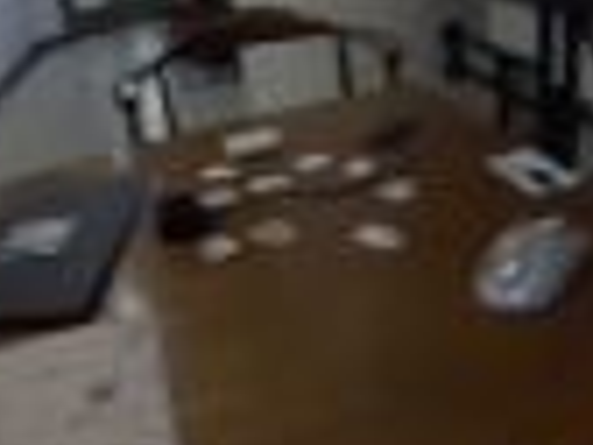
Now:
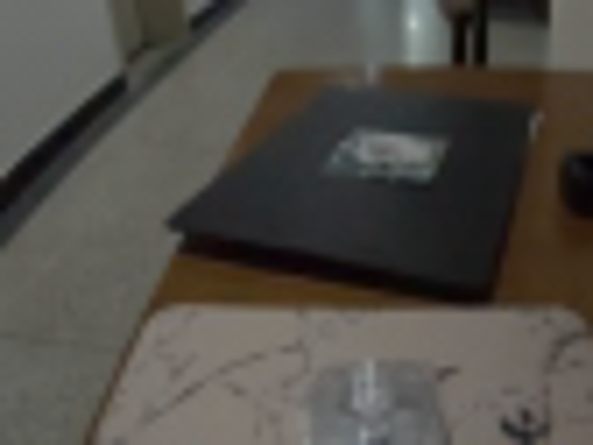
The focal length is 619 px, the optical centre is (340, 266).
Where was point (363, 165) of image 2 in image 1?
[17, 250]
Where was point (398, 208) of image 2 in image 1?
[37, 275]
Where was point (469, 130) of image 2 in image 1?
[100, 204]
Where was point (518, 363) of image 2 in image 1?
[103, 354]
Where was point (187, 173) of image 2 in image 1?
out of view
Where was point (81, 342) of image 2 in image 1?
out of view
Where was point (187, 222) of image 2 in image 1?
out of view
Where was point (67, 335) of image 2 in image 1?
out of view
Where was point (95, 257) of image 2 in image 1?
out of view
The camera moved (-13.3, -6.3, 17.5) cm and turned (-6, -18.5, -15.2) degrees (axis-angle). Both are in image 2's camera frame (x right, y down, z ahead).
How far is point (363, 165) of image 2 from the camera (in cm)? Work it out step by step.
In image 1: (17, 250)
Lens distortion: too large to triangulate
Depth by eye ≈ 49.3 cm
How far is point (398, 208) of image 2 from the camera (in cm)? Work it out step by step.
In image 1: (37, 275)
Lens distortion: too large to triangulate
Depth by eye ≈ 43.7 cm
